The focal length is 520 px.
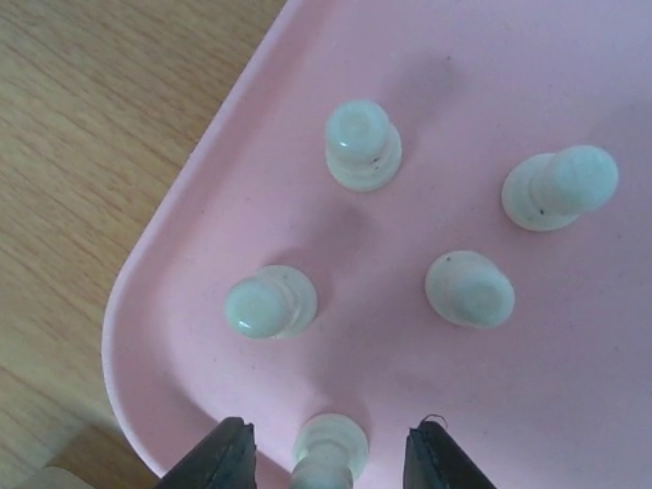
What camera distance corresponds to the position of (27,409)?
0.128 meters

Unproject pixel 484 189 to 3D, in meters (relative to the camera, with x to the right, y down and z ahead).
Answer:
(0.034, -0.012, 0.112)

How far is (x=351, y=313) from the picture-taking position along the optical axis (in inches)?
4.53

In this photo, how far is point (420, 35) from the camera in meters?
0.114

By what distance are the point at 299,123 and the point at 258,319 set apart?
0.048 metres

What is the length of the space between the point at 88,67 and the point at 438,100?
8.3 cm

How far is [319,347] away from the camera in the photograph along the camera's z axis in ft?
0.380

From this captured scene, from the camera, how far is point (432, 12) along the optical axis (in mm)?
113

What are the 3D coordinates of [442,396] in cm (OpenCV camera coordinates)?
(2.5, 3.3, 11.2)

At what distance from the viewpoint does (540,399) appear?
11.0 cm

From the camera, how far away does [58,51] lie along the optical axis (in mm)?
128

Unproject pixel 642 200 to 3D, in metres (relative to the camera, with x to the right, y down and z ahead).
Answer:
(0.066, -0.009, 0.107)

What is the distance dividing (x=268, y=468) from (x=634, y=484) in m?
0.079

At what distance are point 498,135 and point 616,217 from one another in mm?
30

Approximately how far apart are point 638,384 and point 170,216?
0.344 feet

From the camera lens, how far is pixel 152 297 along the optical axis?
4.57 inches

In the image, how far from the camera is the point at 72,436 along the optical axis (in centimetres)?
12.6

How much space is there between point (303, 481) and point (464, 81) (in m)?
0.086
